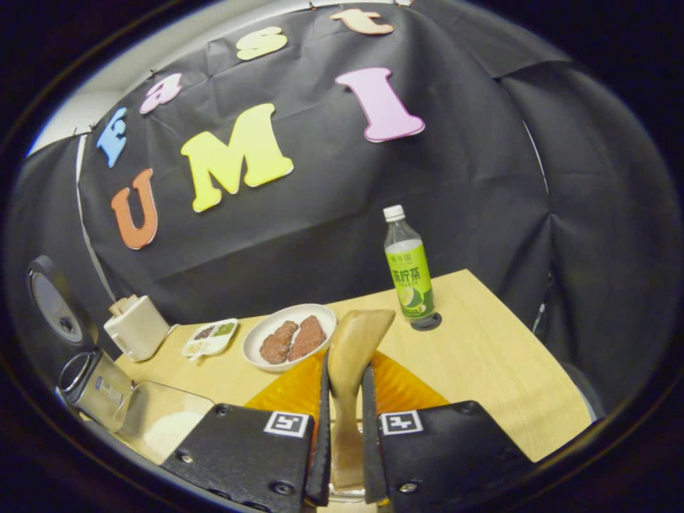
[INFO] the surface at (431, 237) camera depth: 59.9 centimeters
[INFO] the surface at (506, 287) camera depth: 61.5 centimeters
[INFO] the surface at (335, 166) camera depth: 56.3 centimeters
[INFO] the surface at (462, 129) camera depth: 48.4 centimeters
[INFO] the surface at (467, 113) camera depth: 46.1 centimeters
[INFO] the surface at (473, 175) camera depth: 52.5 centimeters
